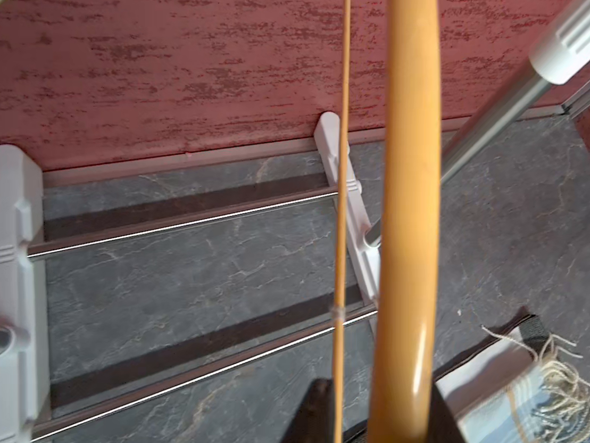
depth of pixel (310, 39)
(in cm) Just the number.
39.0

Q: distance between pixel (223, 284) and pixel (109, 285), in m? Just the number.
0.116

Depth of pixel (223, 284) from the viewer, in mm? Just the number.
473

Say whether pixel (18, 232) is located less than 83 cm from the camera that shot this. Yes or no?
yes

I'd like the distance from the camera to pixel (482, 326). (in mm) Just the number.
495

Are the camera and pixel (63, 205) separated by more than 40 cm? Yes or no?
yes

